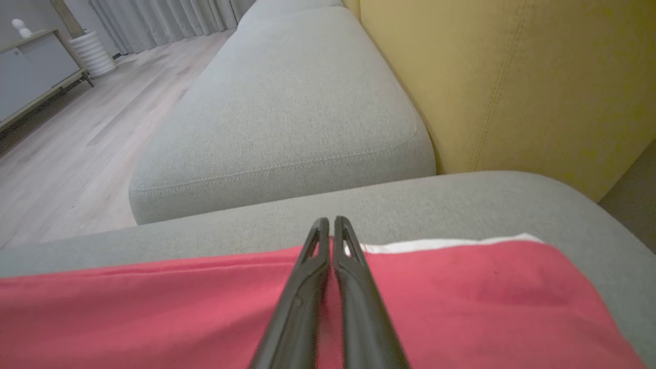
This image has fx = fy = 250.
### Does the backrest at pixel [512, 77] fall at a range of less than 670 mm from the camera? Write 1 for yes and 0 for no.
1

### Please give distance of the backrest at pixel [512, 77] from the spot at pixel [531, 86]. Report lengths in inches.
It's about 0.9 in.

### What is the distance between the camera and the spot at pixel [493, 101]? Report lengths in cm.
Roughly 31.0 cm from the viewpoint.

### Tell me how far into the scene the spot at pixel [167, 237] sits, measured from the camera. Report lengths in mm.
Looks like 283 mm.

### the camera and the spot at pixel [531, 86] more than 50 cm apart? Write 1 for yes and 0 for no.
0

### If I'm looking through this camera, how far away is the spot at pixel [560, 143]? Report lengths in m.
0.317 m from the camera.

